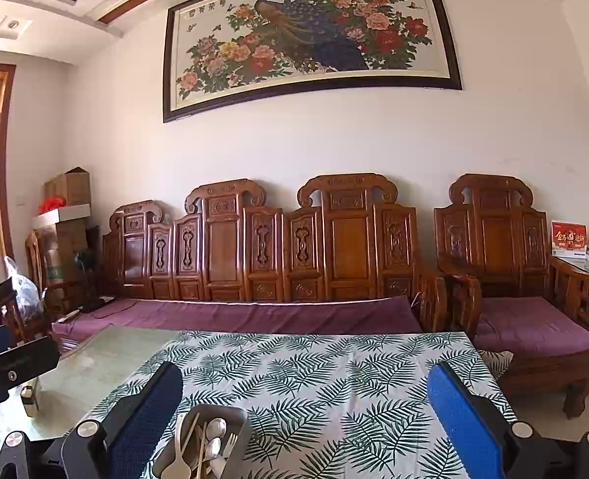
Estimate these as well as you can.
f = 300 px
Estimate how far from the lens the box seen at (202, 455) is.
[A] 27 centimetres [B] 93 centimetres [C] 41 centimetres [D] 62 centimetres
C

Which is the far one, the spot at pixel (497, 99) or the spot at pixel (129, 264)?
[A] the spot at pixel (129, 264) [B] the spot at pixel (497, 99)
A

Guess how far the spot at pixel (488, 185) is from the lens.
[A] 244 centimetres [B] 136 centimetres [C] 42 centimetres [D] 76 centimetres
B

Could you estimate how far the spot at pixel (353, 232) is from the camera?
[A] 154 centimetres [B] 333 centimetres
A

From where this photo was taken, how far away is the spot at pixel (544, 423)?
[A] 66 centimetres [B] 105 centimetres
A

